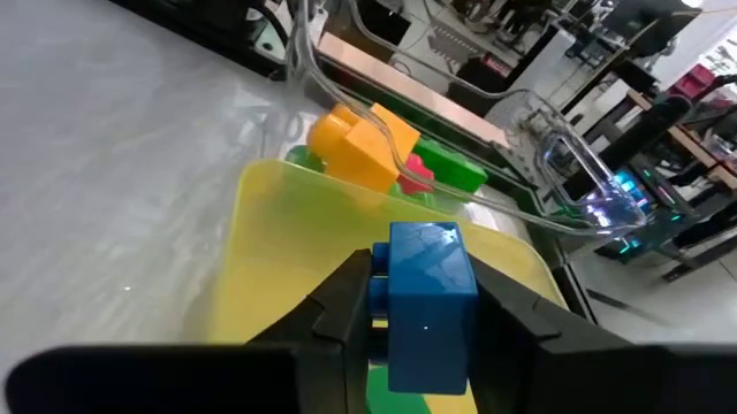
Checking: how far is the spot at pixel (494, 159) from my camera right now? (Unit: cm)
It's roughly 45.1 cm from the lens.

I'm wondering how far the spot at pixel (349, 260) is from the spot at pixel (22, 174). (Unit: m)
Just about 0.187 m.

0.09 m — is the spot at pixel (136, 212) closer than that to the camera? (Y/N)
N

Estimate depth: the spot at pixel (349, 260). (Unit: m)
Estimated at 0.099 m.

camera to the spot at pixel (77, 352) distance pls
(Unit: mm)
35 mm.

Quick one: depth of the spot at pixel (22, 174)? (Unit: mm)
It's roughly 182 mm from the lens.

